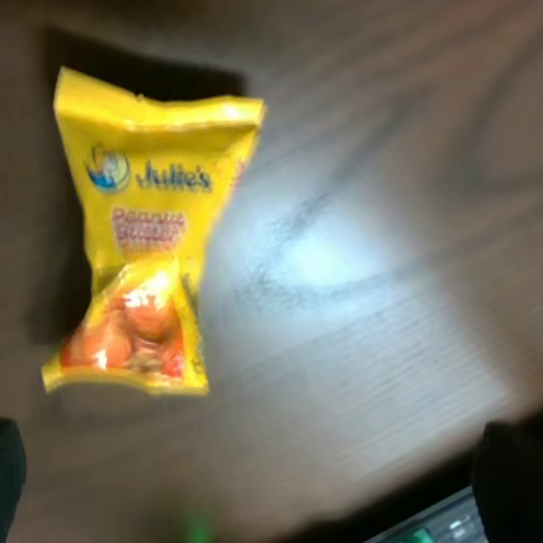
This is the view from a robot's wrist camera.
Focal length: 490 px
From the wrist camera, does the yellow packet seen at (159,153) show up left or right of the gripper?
Looks like left.
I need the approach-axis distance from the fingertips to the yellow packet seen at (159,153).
It's 3.2 inches.
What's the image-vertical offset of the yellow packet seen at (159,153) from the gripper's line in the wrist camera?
Jog 1.5 inches up.
